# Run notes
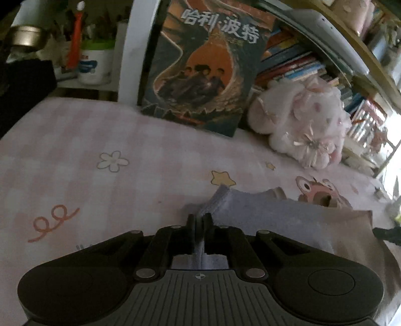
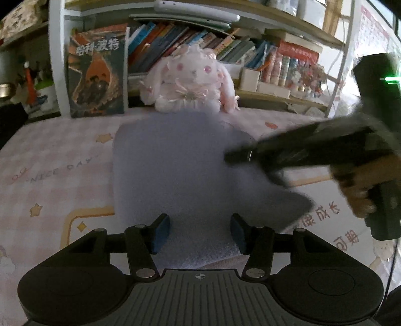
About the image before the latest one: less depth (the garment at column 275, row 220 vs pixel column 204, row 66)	garment at column 275, row 220
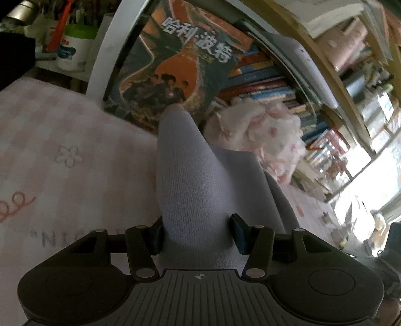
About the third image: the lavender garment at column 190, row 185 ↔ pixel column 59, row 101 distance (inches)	11.1
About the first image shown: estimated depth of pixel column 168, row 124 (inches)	11.5
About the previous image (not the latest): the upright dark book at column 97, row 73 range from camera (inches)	13.8
